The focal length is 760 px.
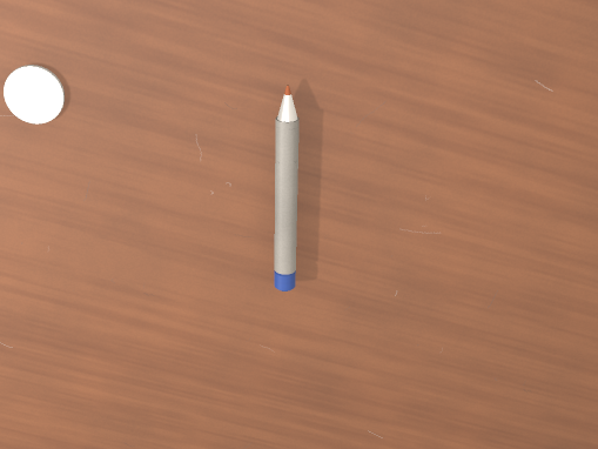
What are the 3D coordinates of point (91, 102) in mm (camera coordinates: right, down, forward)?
(-80, -47, 288)

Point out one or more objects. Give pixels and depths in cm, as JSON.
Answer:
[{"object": "pen", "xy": [286, 193], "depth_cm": 30.0}, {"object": "coin", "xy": [34, 94], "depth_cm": 28.3}]

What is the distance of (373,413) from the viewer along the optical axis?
36.4 cm

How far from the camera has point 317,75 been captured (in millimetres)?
288

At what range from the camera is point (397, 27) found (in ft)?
0.925

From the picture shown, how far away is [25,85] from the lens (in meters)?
0.281

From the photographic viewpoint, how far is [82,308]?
0.330 metres

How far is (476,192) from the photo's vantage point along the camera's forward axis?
1.032 ft

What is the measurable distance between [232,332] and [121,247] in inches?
2.48

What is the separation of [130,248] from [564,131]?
0.591ft

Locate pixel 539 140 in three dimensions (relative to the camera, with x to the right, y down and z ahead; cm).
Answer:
(9.4, -3.3, 30.6)

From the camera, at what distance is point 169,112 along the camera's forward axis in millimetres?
292

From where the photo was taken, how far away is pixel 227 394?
0.355 m
